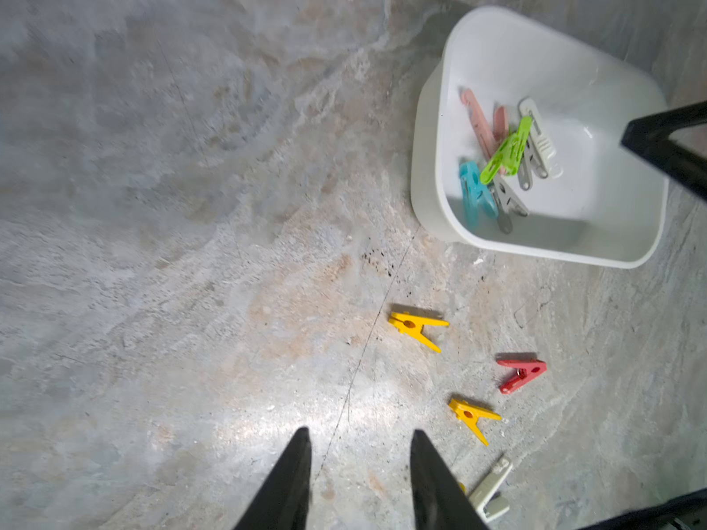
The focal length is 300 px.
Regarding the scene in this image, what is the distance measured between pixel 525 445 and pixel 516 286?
160 mm

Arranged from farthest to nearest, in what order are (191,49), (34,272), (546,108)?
(546,108)
(191,49)
(34,272)

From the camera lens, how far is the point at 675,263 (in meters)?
0.38

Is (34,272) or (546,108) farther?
(546,108)

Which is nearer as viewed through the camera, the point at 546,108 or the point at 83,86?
the point at 83,86

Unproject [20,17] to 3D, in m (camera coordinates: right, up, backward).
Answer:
(-0.208, 0.145, -0.193)

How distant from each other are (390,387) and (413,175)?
176 mm

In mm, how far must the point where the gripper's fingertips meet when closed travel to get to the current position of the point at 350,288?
163

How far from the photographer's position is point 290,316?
240 millimetres

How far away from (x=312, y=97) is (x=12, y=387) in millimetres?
278

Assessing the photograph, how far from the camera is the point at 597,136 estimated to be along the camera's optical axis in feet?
1.05

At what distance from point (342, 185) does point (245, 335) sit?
0.14 metres

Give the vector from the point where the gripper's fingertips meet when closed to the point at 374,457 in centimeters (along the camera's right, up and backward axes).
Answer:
(1.6, -10.9, -16.7)

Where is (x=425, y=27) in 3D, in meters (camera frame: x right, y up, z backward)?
(0.066, 0.202, -0.272)

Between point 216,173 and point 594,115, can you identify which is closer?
point 216,173

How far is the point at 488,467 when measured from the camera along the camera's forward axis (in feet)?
0.97

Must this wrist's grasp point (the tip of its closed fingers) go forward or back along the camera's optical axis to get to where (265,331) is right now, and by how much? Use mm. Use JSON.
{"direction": "forward", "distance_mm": 141}

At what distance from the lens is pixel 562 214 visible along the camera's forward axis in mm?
317

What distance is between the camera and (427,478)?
71 mm

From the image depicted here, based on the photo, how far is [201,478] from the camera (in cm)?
22.4

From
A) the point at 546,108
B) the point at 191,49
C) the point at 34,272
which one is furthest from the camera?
the point at 546,108

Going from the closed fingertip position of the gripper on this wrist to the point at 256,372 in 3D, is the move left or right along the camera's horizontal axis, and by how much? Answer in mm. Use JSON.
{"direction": "left", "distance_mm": 78}

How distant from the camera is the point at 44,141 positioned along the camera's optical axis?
0.646 ft

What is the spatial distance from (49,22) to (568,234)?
0.46 m

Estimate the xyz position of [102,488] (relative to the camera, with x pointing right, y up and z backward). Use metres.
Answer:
(-0.175, -0.146, -0.207)

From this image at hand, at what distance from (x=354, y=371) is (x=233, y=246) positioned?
13.8 cm

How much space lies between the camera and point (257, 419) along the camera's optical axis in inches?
9.23
